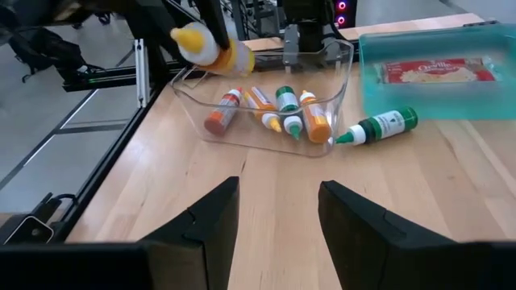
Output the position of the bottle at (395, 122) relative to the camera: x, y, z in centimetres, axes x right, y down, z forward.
19.5, -3.1, 36.7
